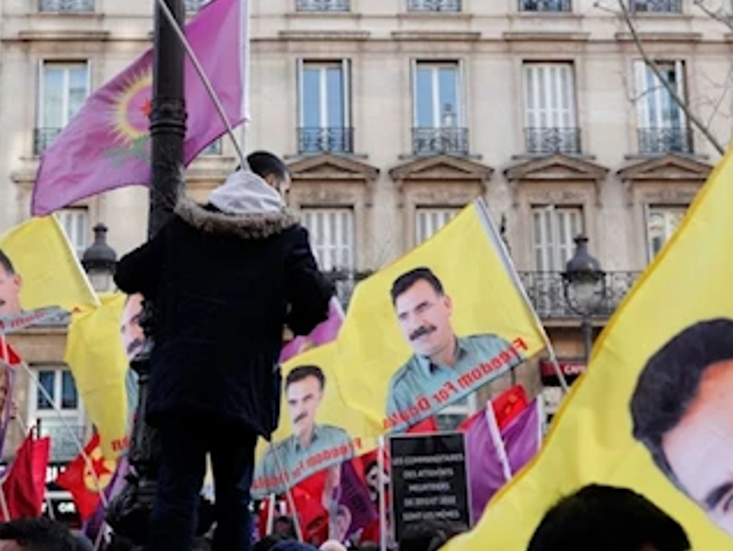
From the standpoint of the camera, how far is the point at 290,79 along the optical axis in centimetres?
2752

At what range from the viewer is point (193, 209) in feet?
16.1

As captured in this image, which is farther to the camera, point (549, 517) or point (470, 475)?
point (470, 475)

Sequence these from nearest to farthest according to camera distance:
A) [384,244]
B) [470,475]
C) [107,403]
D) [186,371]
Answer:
[186,371] → [470,475] → [107,403] → [384,244]

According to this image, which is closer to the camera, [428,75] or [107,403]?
[107,403]

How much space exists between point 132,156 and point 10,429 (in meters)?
2.07

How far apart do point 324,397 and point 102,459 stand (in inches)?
105

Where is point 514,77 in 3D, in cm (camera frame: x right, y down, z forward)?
(313, -419, 2806)

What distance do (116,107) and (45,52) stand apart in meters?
19.4

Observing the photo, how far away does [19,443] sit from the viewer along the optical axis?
9.57 meters

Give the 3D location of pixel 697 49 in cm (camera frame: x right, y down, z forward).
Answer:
(706, -483, 2858)

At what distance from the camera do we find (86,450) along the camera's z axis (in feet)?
41.2

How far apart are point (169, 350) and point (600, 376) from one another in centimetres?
218

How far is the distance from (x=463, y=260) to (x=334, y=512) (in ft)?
9.98

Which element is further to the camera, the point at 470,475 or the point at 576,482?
the point at 470,475

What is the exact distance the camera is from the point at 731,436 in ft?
9.34

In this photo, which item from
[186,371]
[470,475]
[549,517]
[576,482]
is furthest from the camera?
[470,475]

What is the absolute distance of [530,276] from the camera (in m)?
27.4

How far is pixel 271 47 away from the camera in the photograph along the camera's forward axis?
27.6 m

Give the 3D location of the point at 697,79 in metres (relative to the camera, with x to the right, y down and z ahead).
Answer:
(7.00, -4.15, 28.36)

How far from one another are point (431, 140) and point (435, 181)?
937mm

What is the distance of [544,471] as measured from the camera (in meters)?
3.00

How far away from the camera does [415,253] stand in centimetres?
1018
